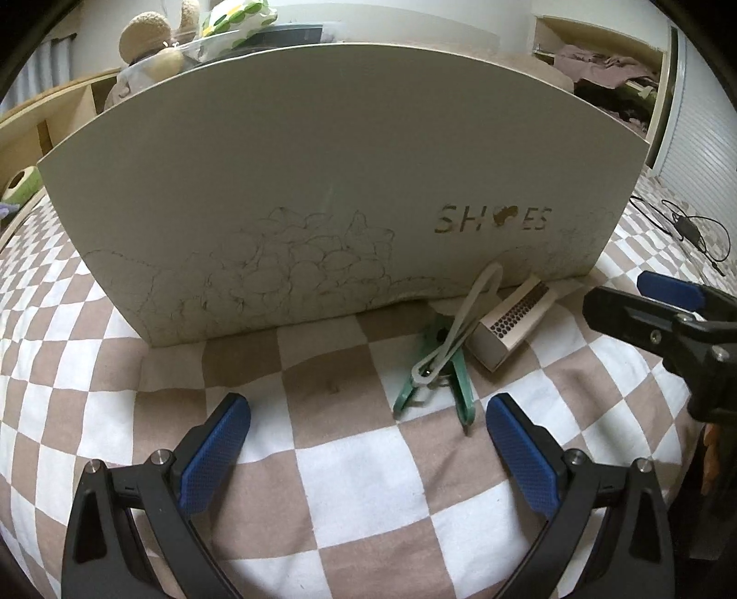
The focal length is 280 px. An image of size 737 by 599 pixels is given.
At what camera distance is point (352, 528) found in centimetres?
7.3

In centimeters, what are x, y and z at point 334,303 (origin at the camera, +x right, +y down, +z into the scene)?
(-1.4, -0.5, 12.7)

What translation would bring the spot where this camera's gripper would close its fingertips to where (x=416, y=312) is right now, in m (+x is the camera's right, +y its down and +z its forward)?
(0.025, -0.036, 0.006)

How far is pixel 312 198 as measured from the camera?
3.35 inches

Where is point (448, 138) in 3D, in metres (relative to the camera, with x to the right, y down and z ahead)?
(0.027, -0.058, 0.076)

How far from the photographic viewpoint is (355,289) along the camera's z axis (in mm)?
123

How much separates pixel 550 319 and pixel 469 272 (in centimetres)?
5.7

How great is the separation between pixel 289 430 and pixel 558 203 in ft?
0.510

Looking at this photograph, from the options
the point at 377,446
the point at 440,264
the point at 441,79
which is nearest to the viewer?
the point at 441,79

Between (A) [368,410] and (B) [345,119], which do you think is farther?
(A) [368,410]

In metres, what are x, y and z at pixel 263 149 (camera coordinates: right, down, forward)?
(-0.030, -0.048, 0.068)

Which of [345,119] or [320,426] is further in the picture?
[320,426]

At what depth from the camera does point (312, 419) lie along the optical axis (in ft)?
0.326

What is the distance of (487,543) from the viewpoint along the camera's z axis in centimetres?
6.7

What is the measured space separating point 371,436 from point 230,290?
7.9cm

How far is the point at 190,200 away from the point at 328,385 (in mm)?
85

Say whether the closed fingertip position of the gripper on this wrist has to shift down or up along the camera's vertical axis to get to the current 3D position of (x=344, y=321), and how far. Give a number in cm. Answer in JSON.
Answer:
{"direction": "up", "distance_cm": 3.2}

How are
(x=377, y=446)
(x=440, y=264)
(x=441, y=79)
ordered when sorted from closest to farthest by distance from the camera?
(x=441, y=79), (x=377, y=446), (x=440, y=264)

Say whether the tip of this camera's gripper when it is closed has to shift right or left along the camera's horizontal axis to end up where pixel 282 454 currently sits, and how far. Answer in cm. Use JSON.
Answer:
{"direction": "left", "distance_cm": 2.9}

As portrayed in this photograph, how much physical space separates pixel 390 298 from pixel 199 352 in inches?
3.78

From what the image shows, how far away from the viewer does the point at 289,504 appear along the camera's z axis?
3.02 inches

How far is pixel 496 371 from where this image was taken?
0.375ft

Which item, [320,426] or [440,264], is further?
[440,264]

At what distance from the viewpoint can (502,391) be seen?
10.8 centimetres

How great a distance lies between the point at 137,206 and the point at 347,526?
126 mm

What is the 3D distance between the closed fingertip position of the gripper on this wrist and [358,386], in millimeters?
22

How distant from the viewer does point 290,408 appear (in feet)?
0.334
